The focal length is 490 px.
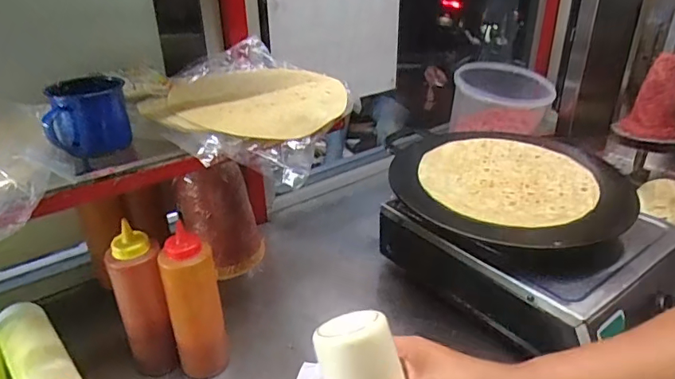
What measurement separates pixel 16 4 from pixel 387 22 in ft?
2.058

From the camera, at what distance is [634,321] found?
0.595 m

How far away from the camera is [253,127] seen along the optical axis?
1.756ft

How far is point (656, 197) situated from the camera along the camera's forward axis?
851mm

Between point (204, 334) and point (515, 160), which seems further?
point (515, 160)

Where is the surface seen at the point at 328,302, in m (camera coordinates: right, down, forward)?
(-0.014, 0.177, 0.762)

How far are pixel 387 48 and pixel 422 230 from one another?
0.470m

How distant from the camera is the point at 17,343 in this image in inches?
23.25

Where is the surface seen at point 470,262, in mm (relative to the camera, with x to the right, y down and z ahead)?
(171, 94, 633)

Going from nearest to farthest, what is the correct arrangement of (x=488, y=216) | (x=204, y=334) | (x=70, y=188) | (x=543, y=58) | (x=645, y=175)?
(x=70, y=188), (x=204, y=334), (x=488, y=216), (x=645, y=175), (x=543, y=58)

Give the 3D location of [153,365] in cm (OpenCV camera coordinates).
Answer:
(-23.3, 22.3, 61.8)

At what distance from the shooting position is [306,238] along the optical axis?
36.45 inches

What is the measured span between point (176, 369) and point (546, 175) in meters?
0.600

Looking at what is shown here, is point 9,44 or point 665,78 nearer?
point 9,44

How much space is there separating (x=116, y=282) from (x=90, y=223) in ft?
0.756

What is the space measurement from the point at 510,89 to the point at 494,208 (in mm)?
469

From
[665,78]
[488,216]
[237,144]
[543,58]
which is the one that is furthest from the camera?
[543,58]

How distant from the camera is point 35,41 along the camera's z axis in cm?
77.7

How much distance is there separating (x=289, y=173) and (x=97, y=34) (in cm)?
44.9

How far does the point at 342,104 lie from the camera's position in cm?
62.3

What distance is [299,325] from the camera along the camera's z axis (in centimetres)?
72.0

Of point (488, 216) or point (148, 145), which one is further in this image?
point (488, 216)

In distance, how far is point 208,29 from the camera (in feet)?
2.566
